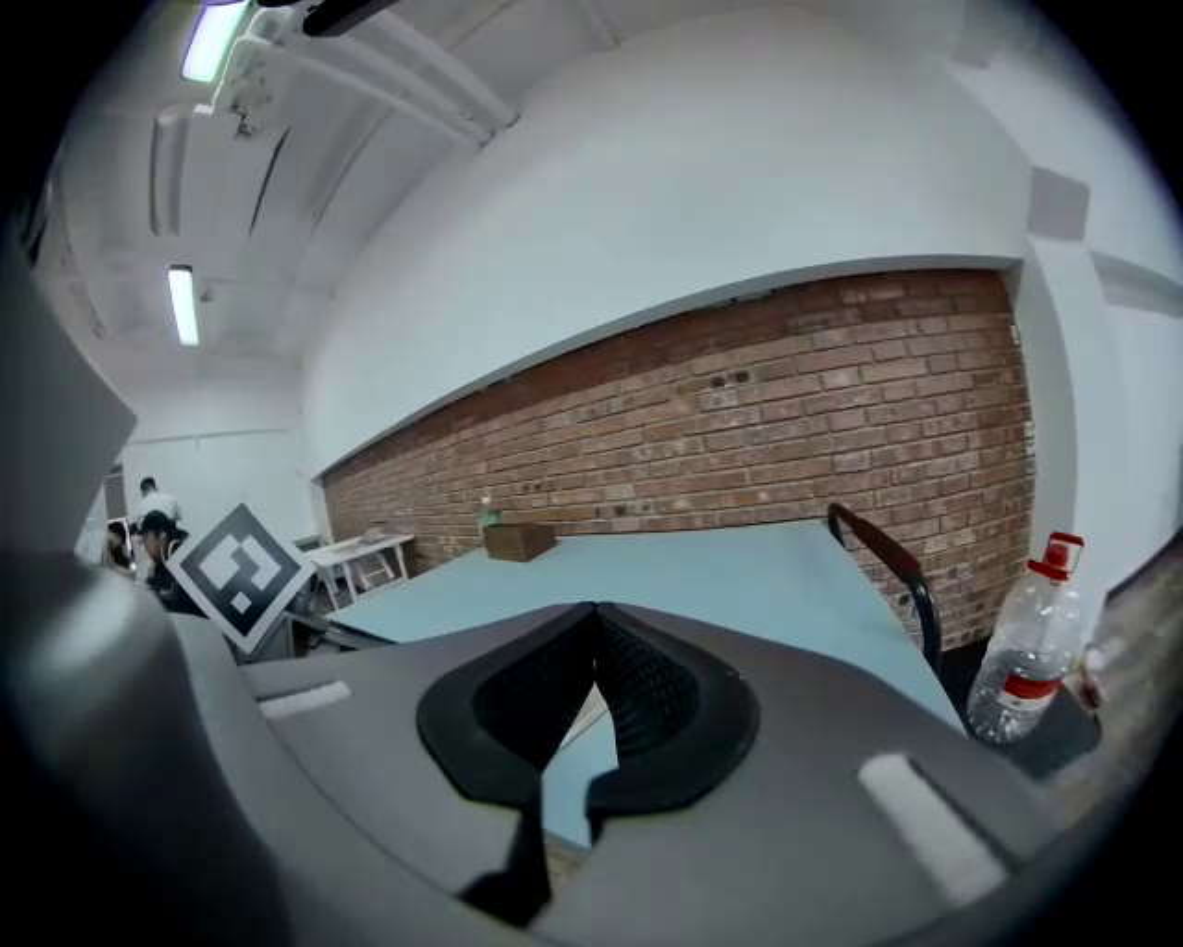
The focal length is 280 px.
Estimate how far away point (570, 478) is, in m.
1.006
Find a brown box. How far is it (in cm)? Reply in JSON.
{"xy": [507, 541], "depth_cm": 83.1}
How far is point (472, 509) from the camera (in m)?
1.268
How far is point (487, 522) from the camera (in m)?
0.976
